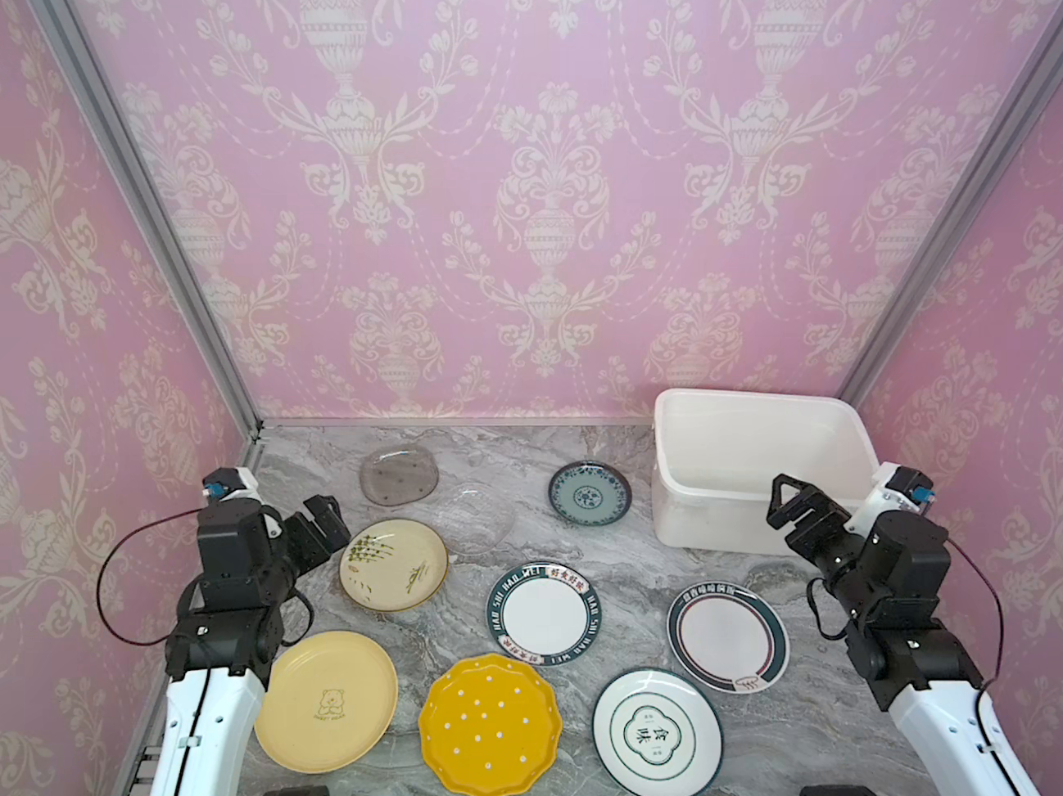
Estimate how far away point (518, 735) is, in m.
0.842
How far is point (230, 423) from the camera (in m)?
1.216
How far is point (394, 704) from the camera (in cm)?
85.2
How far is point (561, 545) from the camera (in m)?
1.053
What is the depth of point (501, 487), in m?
1.130
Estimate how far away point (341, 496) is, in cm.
112.4
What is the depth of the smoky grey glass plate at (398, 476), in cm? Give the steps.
Edge pixels: (359, 476), (438, 476)
Real span ~ 14.6 cm
Span in pixels = 438 - 359 = 79 px
Focal length ~ 610 px
Distance from the camera = focal length * real span / span in pixels = 610 * 14.6 / 79 = 112.7 cm
